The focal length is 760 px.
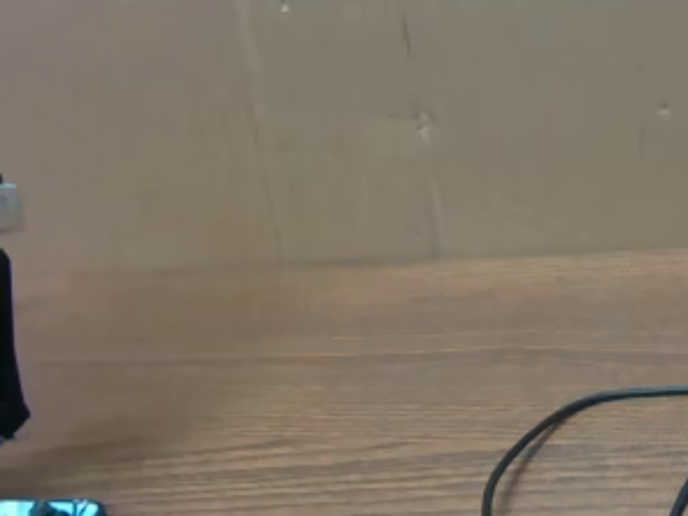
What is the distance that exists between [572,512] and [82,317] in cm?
49.3

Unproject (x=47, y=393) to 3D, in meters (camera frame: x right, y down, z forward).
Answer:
(-0.208, 0.098, 0.579)

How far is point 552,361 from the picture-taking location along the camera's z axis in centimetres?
46.9

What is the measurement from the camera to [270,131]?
670 millimetres

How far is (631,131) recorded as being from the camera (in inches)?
22.18

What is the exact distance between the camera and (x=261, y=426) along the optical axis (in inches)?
18.79

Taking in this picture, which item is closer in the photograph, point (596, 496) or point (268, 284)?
point (596, 496)

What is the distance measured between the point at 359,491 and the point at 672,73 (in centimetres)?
38.1

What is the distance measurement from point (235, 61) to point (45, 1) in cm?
17.6

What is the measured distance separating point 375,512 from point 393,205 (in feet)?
1.078

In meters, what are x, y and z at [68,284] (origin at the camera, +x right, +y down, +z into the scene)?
(-0.262, 0.027, 0.788)

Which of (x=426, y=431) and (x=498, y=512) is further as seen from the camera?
(x=426, y=431)

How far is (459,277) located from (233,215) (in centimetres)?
22.3

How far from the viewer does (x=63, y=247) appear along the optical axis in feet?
2.607

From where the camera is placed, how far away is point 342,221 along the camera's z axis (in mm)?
680

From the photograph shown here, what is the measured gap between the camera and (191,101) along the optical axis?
0.685m

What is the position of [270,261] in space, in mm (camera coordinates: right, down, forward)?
(-64, 4, 720)

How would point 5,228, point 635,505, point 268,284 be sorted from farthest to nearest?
point 268,284 → point 5,228 → point 635,505

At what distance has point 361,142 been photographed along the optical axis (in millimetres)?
645

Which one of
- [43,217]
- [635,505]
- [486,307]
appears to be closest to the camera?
[635,505]

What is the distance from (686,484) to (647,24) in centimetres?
34.8

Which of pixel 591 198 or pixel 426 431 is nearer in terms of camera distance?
pixel 426 431

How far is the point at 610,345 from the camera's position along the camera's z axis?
1.545 ft
